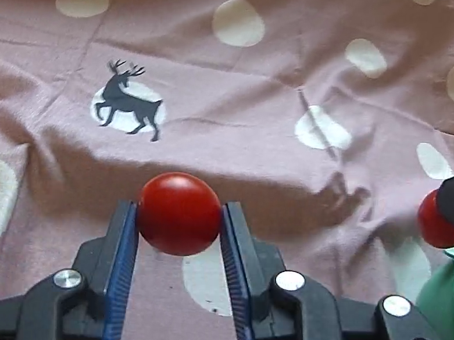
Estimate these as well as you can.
Prompt: The pink dotted cloth at pixel 65,68 doesn't move. Which direction in the frame, up or down, does the red tomato at pixel 178,217 have to travel to reach it?
Response: Up

Prompt: If the pink dotted cloth at pixel 65,68 were pushed to the red tomato at pixel 178,217, would it move closer to the viewer or farther from the viewer?
Response: Closer

Prompt: To reach the pink dotted cloth at pixel 65,68, does the red tomato at pixel 178,217 need to go left or right, judging by the image?
Response: Left

